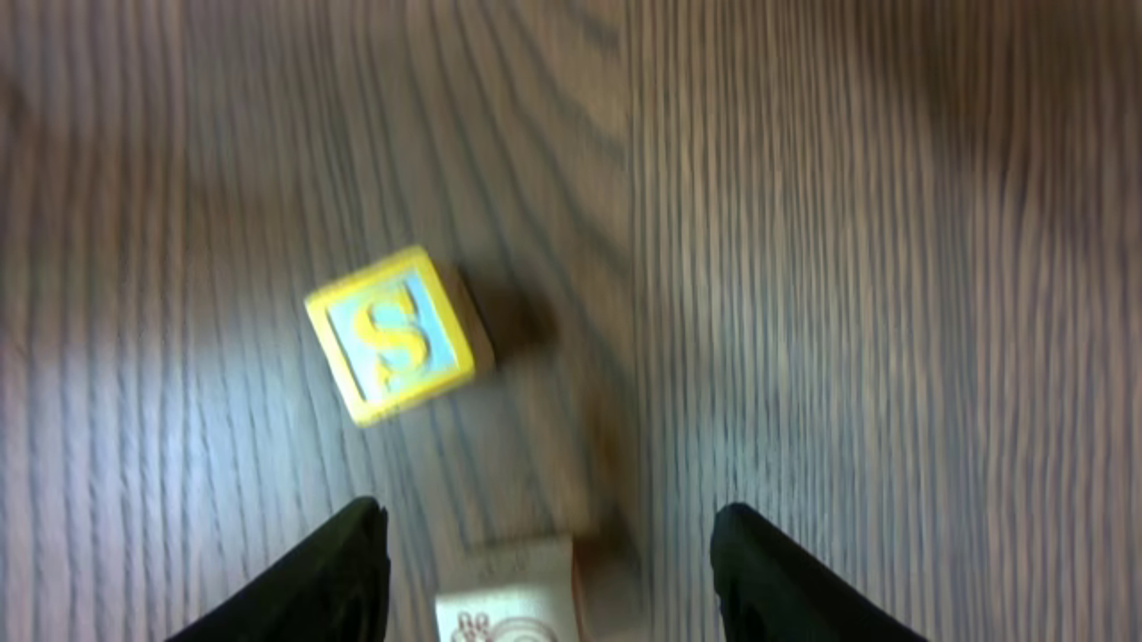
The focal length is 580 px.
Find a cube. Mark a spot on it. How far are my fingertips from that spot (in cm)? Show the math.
Where the fingertips would meet: at (564, 531), depth ~ 9.5 cm
Cube: at (395, 318), depth ~ 12.4 cm
Ahead = object depth - fingertip depth = 12.4 - 9.5 = 2.9 cm
Right of the fingertips ~ -3.6 cm
Down from the fingertips ~ -3.5 cm
Straight-line distance = sqrt(ahead**2 + right**2 + down**2) = sqrt(2.9**2 + (-3.6)**2 + (-3.5)**2) = 5.8 cm
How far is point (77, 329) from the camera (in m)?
0.157
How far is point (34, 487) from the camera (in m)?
0.157
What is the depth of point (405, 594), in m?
0.154
